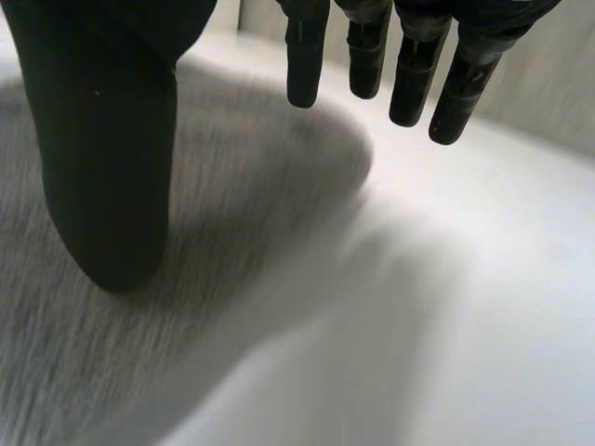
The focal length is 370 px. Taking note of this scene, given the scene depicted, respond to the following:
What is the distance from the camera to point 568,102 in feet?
1.635

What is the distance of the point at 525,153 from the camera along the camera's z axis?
1.597 feet

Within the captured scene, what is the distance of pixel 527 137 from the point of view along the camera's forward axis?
53.2 centimetres

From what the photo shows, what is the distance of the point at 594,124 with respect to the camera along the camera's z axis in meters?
0.487

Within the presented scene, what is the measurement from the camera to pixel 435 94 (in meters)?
0.612

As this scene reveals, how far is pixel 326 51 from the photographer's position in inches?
28.63

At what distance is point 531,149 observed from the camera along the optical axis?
501mm

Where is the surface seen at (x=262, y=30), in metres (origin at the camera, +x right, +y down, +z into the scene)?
(-0.072, -0.431, 0.827)

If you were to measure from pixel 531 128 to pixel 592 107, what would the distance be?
0.073 m

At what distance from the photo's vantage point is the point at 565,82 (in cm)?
49.3

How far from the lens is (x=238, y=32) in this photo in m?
0.858

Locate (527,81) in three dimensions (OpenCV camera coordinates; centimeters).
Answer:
(33.6, -20.0, 52.2)

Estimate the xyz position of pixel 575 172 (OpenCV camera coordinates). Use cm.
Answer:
(36.1, -6.1, 46.6)

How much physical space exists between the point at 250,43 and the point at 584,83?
0.608 m
